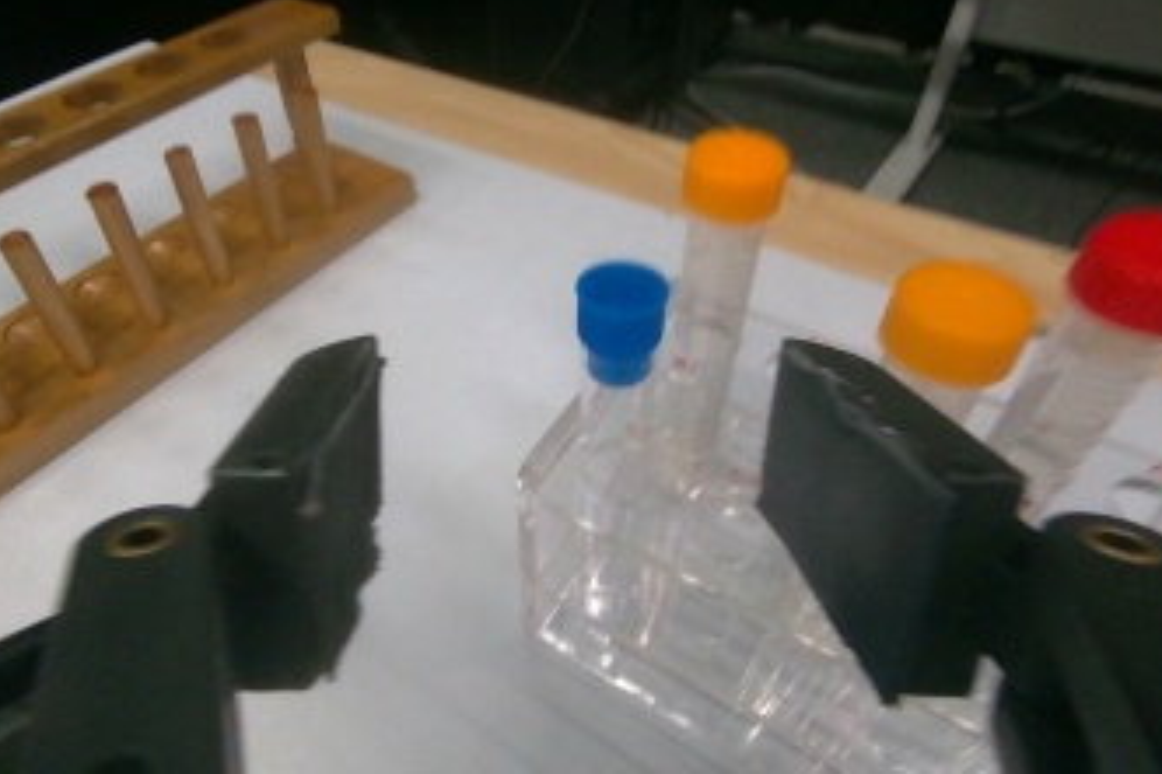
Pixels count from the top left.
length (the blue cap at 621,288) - 0.02 meters.
